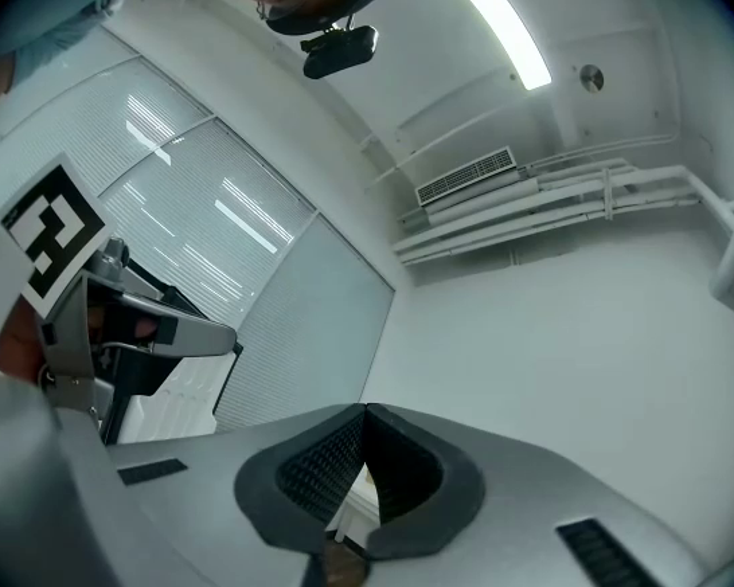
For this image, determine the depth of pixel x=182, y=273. approximately 0.861 m
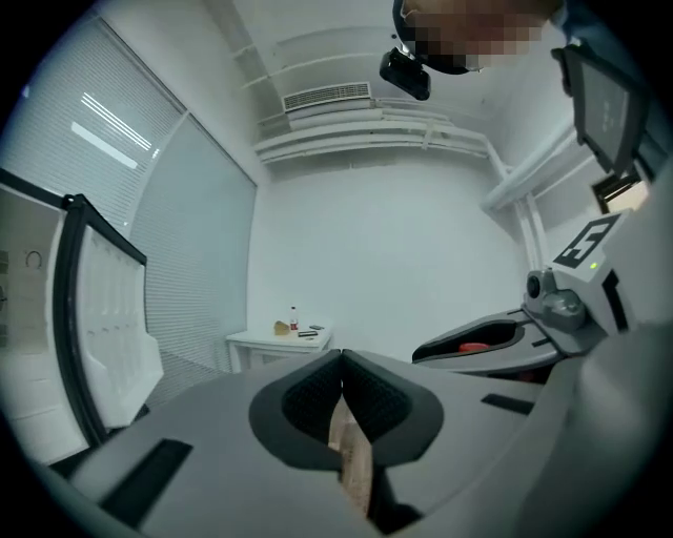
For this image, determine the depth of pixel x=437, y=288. approximately 1.506 m
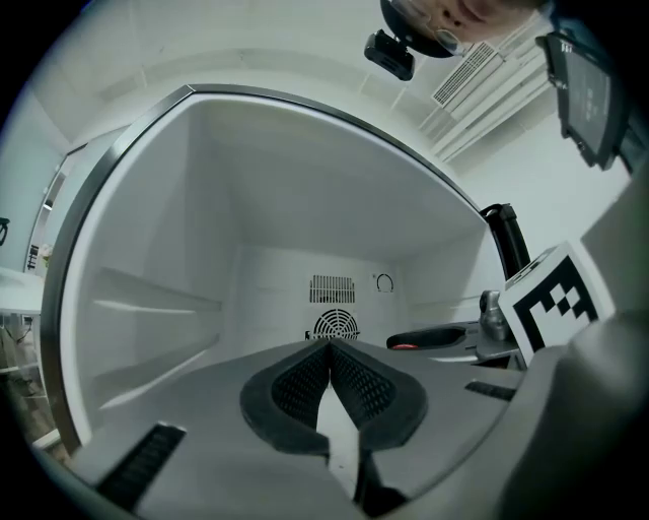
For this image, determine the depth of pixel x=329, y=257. approximately 0.278 m
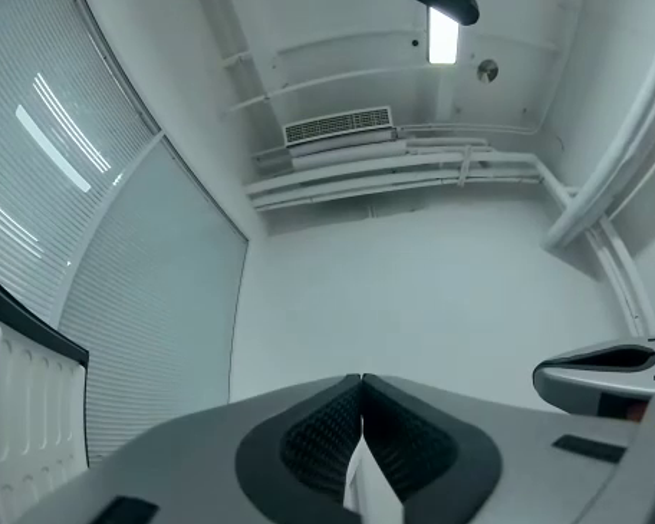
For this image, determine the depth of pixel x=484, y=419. approximately 0.053 m
